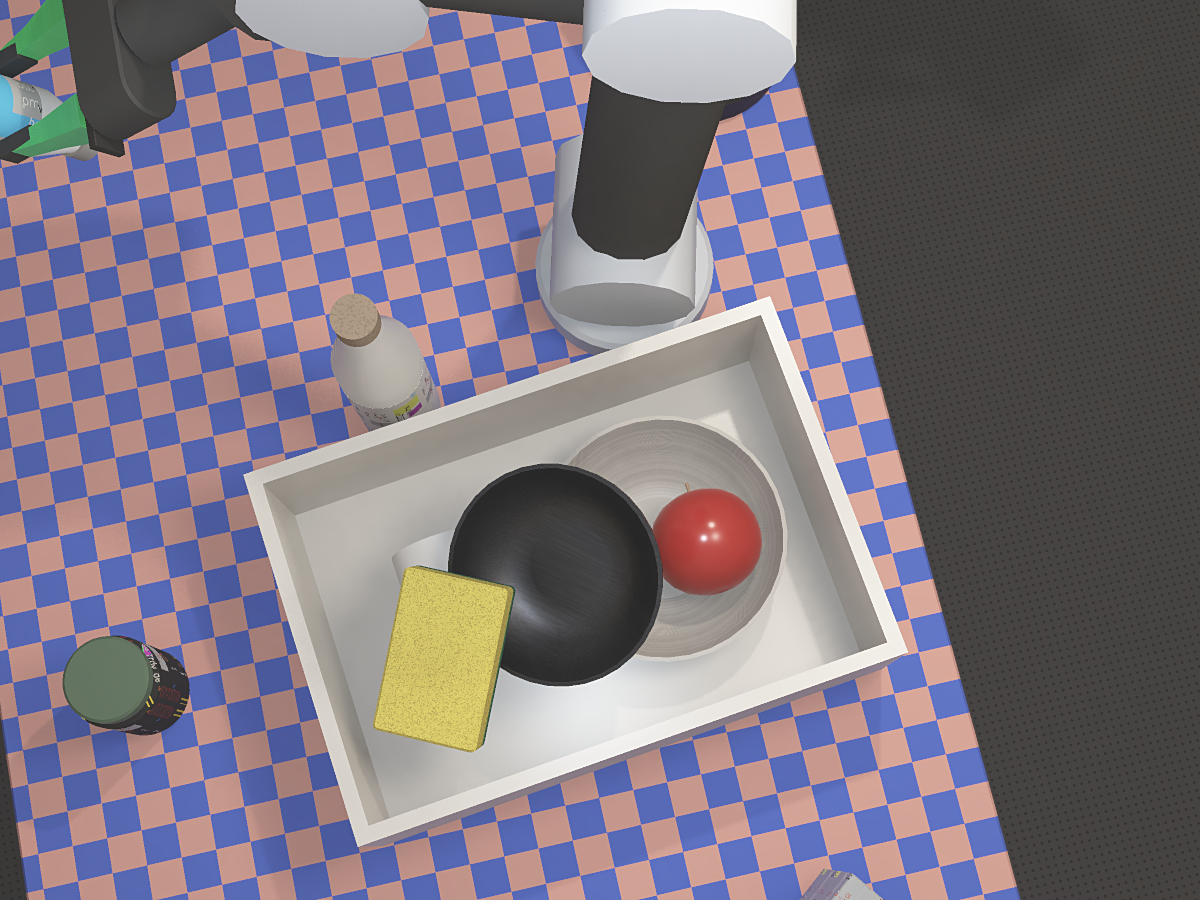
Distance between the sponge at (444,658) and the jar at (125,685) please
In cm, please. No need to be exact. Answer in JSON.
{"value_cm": 22}
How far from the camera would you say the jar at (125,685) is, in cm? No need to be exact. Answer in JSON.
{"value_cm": 114}
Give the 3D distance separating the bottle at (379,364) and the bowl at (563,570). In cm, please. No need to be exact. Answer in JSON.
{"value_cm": 19}
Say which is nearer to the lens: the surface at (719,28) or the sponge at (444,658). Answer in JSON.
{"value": "surface at (719,28)"}
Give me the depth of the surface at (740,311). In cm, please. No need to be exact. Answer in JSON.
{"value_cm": 117}
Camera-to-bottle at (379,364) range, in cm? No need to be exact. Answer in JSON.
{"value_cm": 111}
